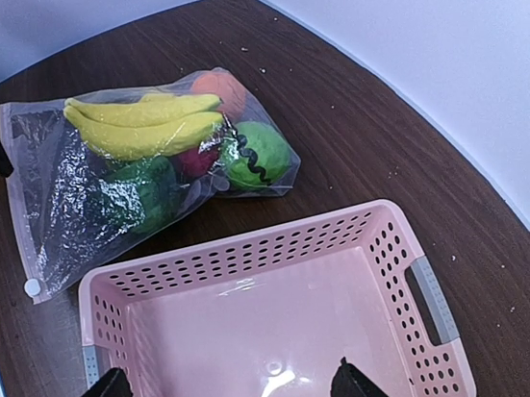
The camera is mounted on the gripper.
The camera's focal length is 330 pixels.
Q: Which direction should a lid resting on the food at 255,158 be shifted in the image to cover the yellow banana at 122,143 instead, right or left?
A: left
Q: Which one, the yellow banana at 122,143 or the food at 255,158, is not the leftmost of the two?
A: the food
